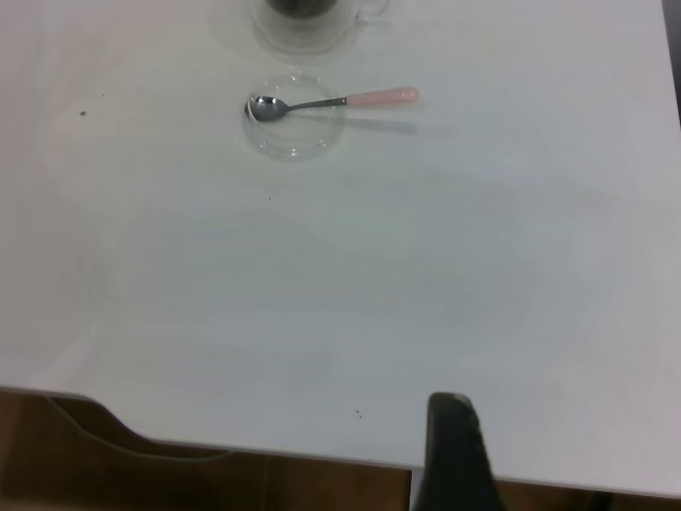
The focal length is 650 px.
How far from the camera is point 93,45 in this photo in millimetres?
596

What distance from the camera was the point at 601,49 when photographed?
0.59 m

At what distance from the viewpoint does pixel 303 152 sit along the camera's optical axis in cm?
54.9

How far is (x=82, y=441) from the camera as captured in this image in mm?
1188

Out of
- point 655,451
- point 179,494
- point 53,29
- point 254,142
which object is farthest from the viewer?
point 179,494

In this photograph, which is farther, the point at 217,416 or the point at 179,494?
the point at 179,494

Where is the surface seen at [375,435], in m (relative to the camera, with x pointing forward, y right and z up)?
(0.456, 0.028, -0.123)

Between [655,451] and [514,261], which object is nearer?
[655,451]

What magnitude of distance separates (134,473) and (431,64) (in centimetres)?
91.9

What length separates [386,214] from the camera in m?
0.53

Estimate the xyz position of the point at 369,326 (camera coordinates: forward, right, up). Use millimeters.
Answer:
(488, 26, -49)

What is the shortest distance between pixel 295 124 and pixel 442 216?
0.496 feet

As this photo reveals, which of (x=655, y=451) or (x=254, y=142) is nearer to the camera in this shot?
(x=655, y=451)

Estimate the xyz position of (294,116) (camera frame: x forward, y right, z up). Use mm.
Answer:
(564, -35, 126)

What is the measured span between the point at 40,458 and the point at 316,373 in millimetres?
915

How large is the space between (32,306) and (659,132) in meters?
0.53

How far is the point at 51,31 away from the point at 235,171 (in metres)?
0.23

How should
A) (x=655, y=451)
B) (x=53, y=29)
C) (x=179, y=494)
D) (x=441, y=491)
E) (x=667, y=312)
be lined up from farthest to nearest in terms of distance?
(x=179, y=494) > (x=53, y=29) > (x=667, y=312) > (x=655, y=451) > (x=441, y=491)

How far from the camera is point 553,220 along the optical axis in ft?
1.72

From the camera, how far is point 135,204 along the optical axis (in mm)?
529

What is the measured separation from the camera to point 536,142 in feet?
1.81

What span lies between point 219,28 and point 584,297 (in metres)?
0.40

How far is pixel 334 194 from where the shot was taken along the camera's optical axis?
0.53 meters
